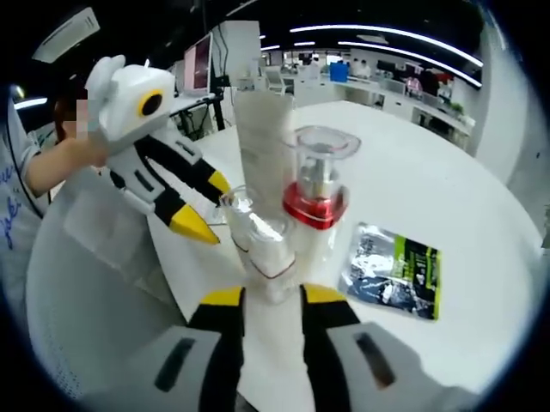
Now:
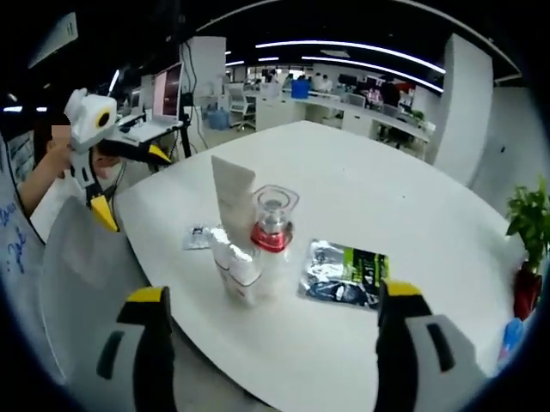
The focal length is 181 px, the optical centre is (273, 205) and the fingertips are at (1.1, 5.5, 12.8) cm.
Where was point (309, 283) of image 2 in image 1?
[352, 278]
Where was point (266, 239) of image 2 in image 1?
[308, 206]
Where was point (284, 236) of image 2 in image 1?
[334, 205]
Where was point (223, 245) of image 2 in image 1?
[242, 214]
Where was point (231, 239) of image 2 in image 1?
[253, 205]
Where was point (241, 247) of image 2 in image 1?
[267, 218]
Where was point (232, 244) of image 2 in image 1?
[253, 213]
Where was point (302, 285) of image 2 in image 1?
[343, 280]
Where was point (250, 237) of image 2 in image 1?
[283, 202]
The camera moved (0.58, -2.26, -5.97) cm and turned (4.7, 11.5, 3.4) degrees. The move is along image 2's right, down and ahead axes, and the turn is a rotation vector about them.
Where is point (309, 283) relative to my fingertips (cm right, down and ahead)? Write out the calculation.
In image 1: (352, 278)
Lens distortion: too large to triangulate
Depth ≈ 25.4 cm
Right of the camera ≈ 5.4 cm
Down from the camera ≈ 12.0 cm
Offset = (right, down, depth) - fingertips = (5.4, 12.0, 25.4) - (1.1, 5.5, 12.8) = (4.3, 6.5, 12.6) cm
Between the fingers? no
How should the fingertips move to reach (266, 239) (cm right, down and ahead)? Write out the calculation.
In image 1: (308, 206)
Lens distortion: small
Corrected for the turn = (308, 206) rotated by (-4.7, -11.5, -3.4) degrees = (272, 220)
Parallax in y = 220 - 239 = -19 px
Pixels from centre = 220 - 205 = 15 px
Depth = (focal length · move down - pixels from centre · move ahead) / parallax = (181 · (-2.26) - 15 · (-5.97)) / (-19) = (-409.06 - (-89.55)) / (-19) = -319.51 / (-19) = 16.8 cm
Right of the camera = (x - centre x) · depth / focal length = (266 - 273) · 16.8 / 181 = -0.6 cm
Down from the camera = (y - centre y) · depth / focal length = (239 - 205) · 16.8 / 181 = 3.2 cm
Offset = (right, down, depth) - fingertips = (-0.6, 3.2, 16.8) - (1.1, 5.5, 12.8) = (-1.7, -2.3, 4.0) cm
Between the fingers? no
